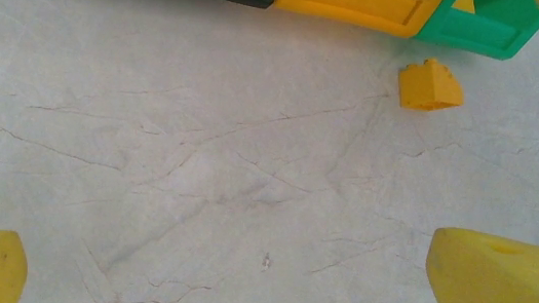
Question: Is the separation between the loose yellow brick and the tool tip below 6 inches? Write 1 for yes and 0 for no.
Answer: 0

